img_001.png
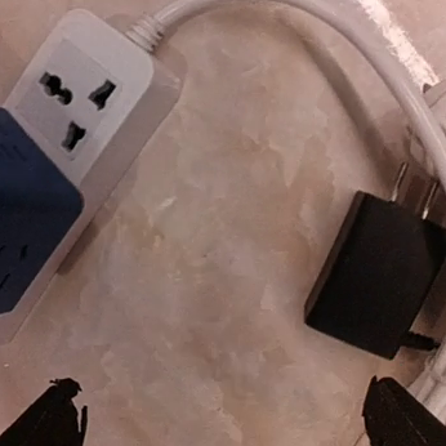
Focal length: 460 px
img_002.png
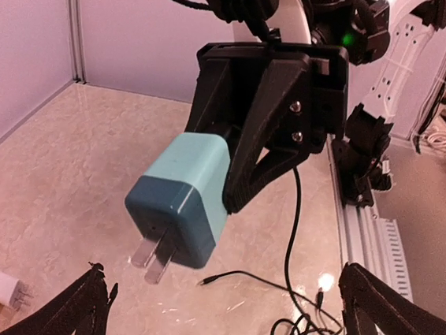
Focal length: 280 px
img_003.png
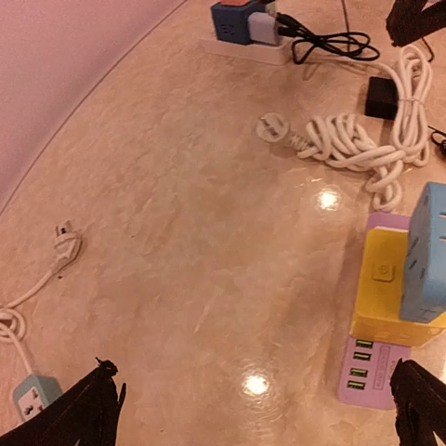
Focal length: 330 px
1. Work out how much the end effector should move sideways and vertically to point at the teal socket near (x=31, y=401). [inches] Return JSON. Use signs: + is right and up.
{"right_in": -8.7, "up_in": -7.1}
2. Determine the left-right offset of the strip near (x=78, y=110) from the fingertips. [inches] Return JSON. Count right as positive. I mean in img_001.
{"right_in": -2.0}
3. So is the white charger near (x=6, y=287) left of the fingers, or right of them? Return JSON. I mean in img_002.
{"value": "left"}
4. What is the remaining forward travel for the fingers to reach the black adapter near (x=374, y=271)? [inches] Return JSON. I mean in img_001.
{"value_in": 1.9}
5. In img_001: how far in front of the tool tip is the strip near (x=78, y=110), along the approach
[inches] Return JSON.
{"value_in": 3.6}
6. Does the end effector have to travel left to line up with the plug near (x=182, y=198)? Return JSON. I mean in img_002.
{"value": true}
